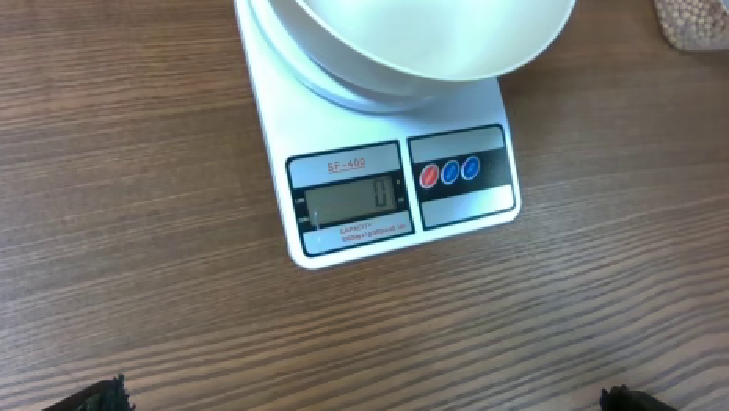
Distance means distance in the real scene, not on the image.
Measure the straight-line distance from point (x=248, y=116) to point (x=110, y=360).
Approximately 14.7 cm.

What's the depth to point (x=373, y=405)?
Approximately 28.8 cm.

distance camera point (x=248, y=116)
Approximately 29.5 cm.

Is point (x=110, y=360) nearer to the point the photo was taken from than point (x=450, y=80)? (yes/no)
No.

Give the depth of point (x=275, y=135) relative to the camera.
Approximately 27.6 cm.

Give the depth of point (x=460, y=286) relative to the camera.
Approximately 31.8 cm.

